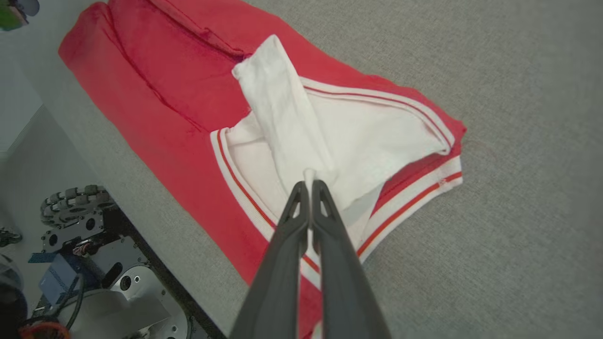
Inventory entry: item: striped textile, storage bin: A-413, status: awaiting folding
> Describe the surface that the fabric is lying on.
A plain grey surface
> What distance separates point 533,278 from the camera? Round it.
The depth is 14 cm.
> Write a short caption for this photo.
A robot gripper reaches toward a crumpled red and white striped fabric on a grey surface.
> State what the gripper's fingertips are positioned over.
The gripper's fingertips are over the white part of a red and white piece of fabric.
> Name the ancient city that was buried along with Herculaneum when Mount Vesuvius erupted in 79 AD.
The city of Pompeii was buried along with Herculaneum.
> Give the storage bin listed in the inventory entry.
The storage bin listed is A-413.
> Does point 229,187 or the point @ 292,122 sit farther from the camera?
Point 229,187 is the more distant one.
